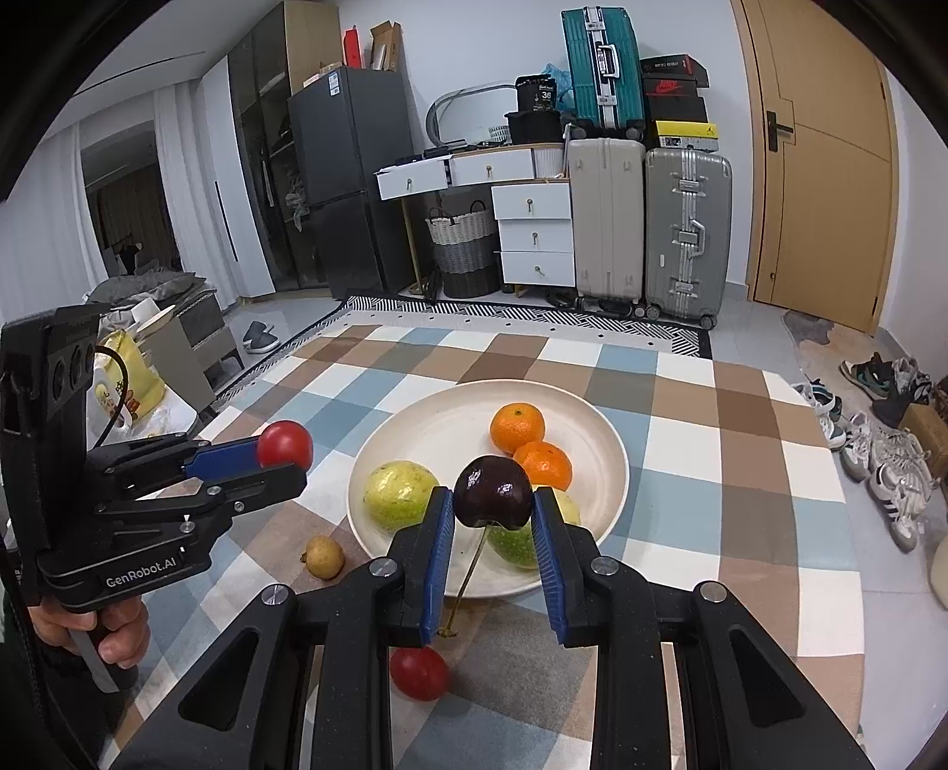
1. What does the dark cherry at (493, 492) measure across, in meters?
0.027 m
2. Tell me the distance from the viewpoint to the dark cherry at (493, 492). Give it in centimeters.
11.5 cm
